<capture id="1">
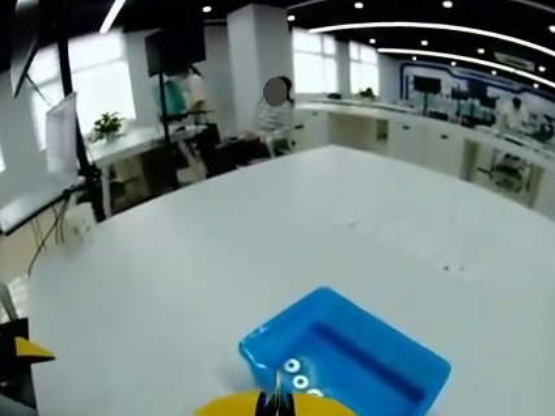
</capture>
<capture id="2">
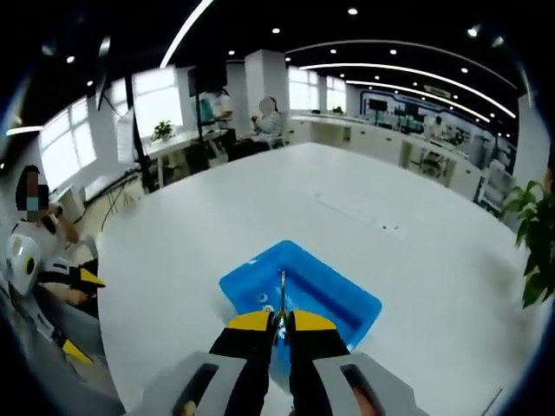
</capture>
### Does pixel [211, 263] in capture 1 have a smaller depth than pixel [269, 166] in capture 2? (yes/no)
Yes

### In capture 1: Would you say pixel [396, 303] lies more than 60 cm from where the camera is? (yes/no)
No

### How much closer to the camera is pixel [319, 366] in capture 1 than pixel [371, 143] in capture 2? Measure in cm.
187.0 cm

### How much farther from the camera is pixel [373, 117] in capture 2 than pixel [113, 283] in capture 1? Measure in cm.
384.5 cm

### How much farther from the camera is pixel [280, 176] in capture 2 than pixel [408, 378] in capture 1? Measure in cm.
39.2 cm

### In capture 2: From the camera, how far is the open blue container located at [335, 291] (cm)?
Approximately 22.7 cm

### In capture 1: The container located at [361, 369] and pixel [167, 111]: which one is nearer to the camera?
The container located at [361, 369]

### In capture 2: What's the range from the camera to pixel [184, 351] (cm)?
Approximately 17.5 cm

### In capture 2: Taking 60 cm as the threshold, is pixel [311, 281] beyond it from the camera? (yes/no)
No

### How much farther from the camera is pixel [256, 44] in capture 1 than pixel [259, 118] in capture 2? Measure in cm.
150.8 cm

